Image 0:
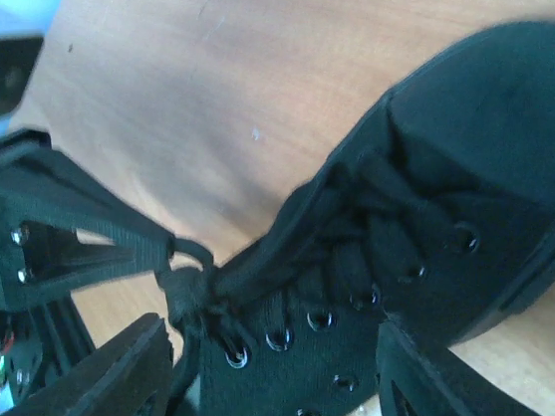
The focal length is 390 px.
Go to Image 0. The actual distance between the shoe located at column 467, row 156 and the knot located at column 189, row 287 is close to 10.7 centimetres.
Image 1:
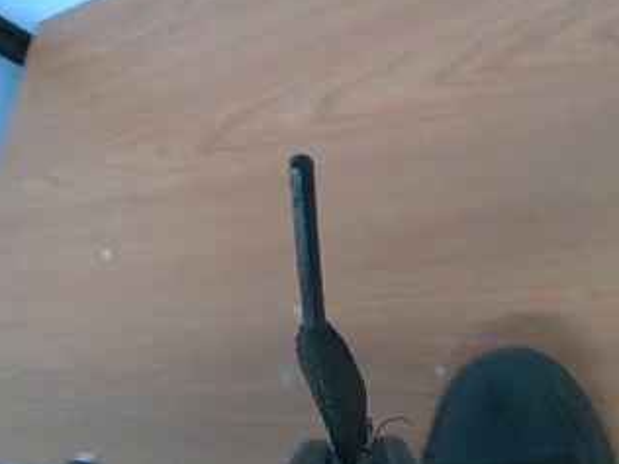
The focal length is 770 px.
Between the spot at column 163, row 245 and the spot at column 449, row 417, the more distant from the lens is the spot at column 163, row 245.
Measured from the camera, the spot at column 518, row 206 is 40.1 centimetres away.
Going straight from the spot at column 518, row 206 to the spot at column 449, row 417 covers 12.2 centimetres.
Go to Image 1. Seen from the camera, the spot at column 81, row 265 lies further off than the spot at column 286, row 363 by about 16.4 centimetres.
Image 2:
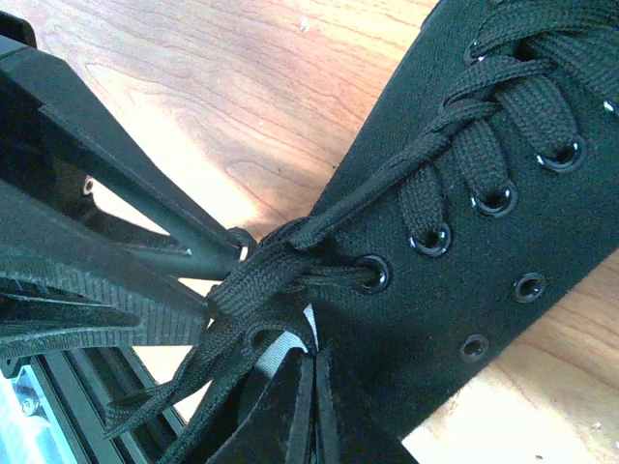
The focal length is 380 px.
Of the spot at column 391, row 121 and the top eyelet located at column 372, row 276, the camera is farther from the spot at column 391, row 121.
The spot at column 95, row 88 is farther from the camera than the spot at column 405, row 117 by 15.8 centimetres.
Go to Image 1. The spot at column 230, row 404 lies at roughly 47.6 centimetres from the camera.
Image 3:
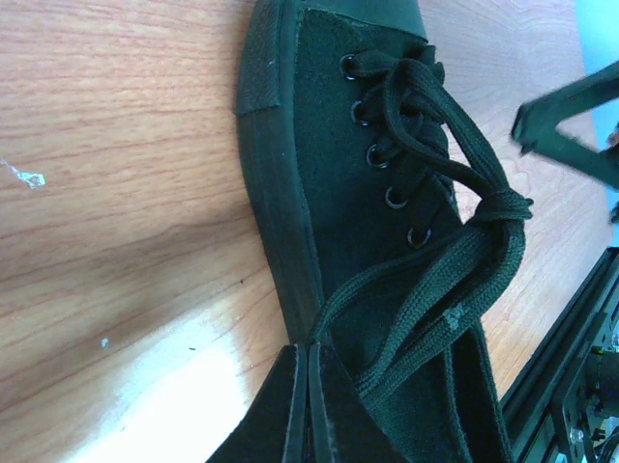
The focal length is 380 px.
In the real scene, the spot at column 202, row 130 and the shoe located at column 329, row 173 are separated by 4.9 centimetres, point to point.
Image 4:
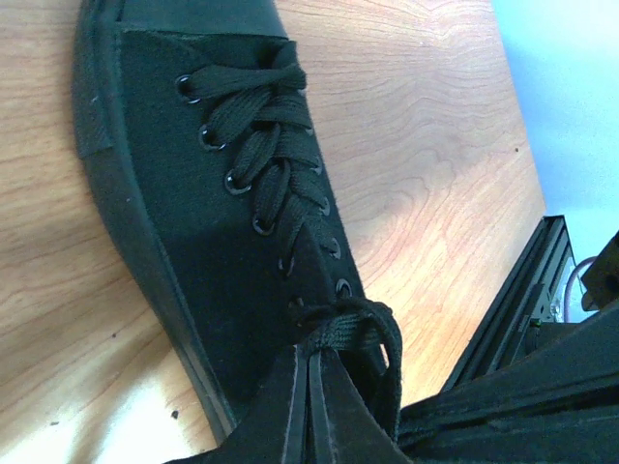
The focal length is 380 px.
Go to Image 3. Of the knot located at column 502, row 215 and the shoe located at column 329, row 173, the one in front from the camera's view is the knot.
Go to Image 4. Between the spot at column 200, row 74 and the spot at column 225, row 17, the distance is 2.7 centimetres.
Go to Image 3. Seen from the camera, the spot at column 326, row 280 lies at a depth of 13.3 centimetres.
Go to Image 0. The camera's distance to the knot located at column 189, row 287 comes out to 15.0 centimetres.
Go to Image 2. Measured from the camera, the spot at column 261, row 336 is 10.3 centimetres away.
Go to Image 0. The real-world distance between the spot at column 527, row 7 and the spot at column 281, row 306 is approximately 15.1 centimetres.
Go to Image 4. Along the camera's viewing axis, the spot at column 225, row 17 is 12.9 centimetres out.
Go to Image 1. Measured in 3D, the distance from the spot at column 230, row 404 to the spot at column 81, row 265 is 21.4 centimetres.
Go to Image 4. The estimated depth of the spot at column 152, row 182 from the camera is 11.6 centimetres.
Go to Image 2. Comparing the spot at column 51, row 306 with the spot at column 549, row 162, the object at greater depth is the spot at column 51, row 306.
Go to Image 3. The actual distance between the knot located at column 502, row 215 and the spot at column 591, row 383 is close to 37.7 centimetres.
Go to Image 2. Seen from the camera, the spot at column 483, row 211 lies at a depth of 8.3 centimetres.
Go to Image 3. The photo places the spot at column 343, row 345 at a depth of 12.5 centimetres.
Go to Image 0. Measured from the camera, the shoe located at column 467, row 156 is 11.6 centimetres away.
